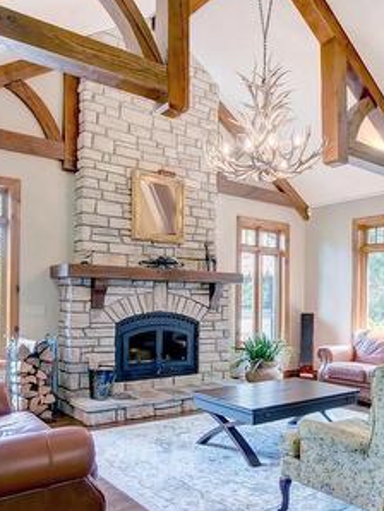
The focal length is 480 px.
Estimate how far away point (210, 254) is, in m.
6.531
